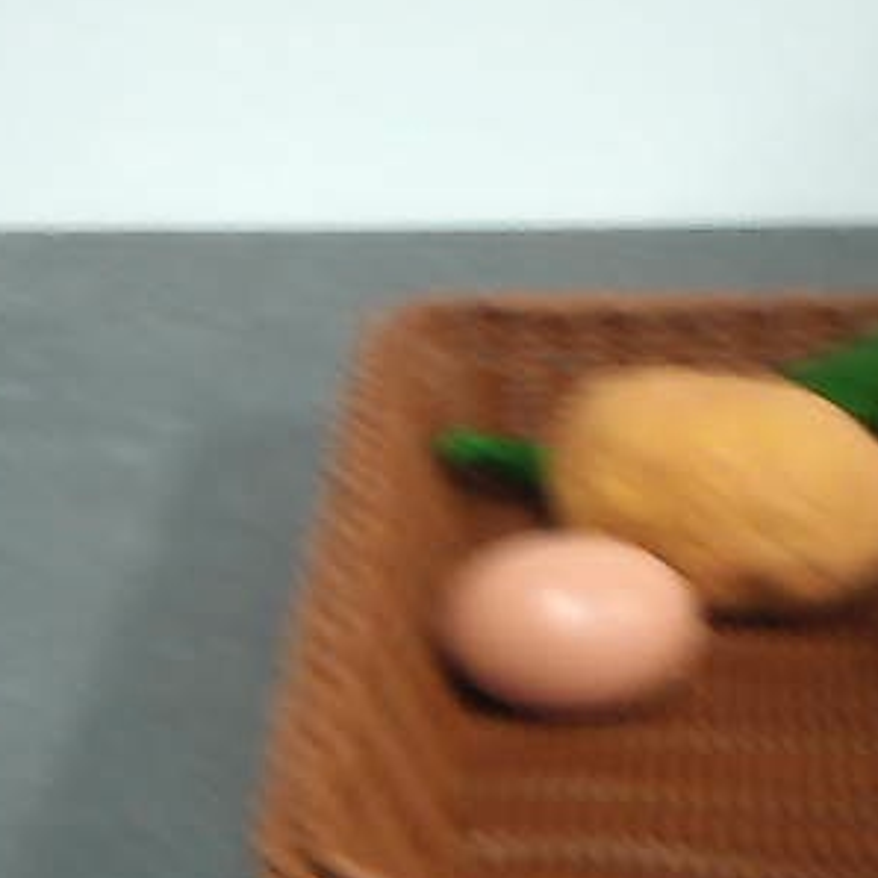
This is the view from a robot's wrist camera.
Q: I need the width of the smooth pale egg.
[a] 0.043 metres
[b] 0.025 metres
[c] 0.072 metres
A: a
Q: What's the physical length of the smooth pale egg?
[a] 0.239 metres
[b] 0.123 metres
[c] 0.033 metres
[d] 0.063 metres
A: d
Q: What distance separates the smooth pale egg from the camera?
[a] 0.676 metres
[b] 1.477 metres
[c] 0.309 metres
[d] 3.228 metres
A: c
